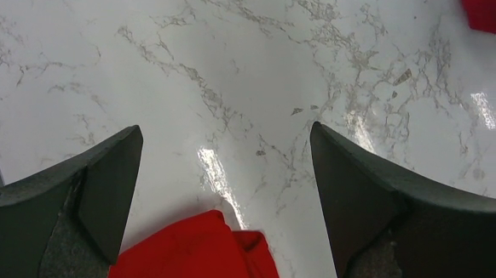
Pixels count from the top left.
(1) Do I correct left or right to get aligned with the red t-shirt near (193, 262)?
Solution: left
